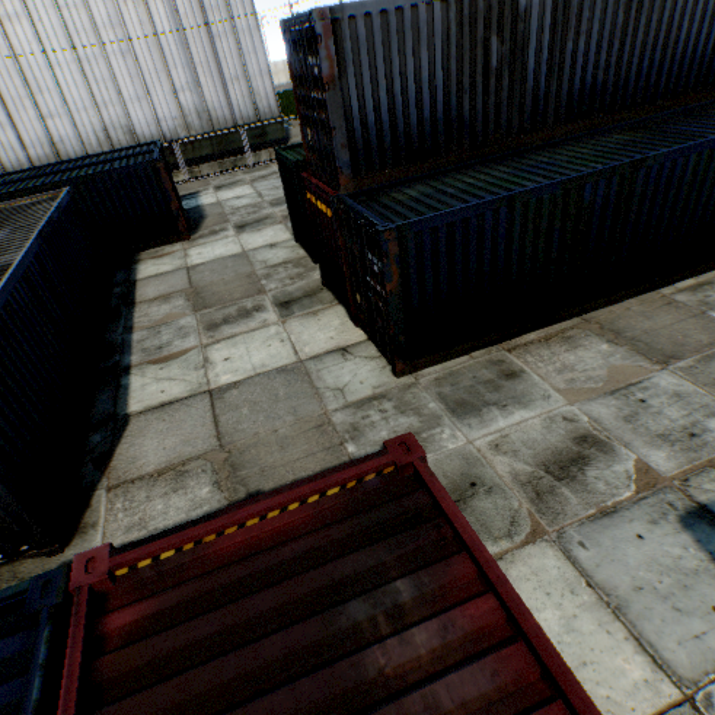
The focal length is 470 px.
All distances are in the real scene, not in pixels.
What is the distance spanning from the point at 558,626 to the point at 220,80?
104 feet

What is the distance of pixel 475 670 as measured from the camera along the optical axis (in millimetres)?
2342

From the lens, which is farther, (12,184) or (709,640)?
(12,184)

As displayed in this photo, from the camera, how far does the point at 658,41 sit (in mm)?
10673

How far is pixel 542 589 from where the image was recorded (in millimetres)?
5471

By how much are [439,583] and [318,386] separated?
689 cm

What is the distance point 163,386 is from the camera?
10.3 m

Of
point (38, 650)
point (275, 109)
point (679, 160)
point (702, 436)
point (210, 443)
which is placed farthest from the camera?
point (275, 109)

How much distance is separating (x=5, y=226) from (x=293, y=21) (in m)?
9.09

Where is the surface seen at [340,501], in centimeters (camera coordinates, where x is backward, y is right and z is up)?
(-339, -13, -108)

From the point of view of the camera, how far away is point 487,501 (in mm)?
6616

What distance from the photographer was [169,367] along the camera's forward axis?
35.8ft

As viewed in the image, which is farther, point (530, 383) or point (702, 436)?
point (530, 383)

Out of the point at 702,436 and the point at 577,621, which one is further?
the point at 702,436

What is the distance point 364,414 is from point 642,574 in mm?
4774

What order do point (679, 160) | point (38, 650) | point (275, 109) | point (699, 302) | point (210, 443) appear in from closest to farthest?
1. point (38, 650)
2. point (210, 443)
3. point (679, 160)
4. point (699, 302)
5. point (275, 109)

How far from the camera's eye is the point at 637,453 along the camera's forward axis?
6.97 m

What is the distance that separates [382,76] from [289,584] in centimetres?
910

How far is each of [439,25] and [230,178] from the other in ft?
67.0

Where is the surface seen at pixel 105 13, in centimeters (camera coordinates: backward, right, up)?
(-2580, -1340, 1812)

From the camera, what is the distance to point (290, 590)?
2849mm

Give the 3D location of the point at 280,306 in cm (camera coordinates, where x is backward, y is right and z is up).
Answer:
(-1274, -211, 134)

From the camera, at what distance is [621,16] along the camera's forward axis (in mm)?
10104
